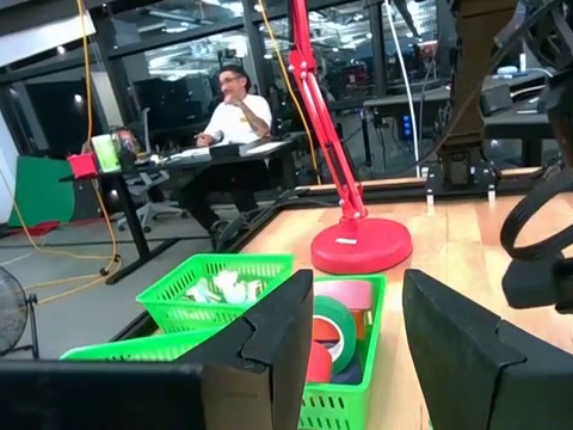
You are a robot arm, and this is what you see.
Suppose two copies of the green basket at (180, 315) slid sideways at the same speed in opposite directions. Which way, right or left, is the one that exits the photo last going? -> right
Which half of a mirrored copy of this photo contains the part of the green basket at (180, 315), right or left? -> right
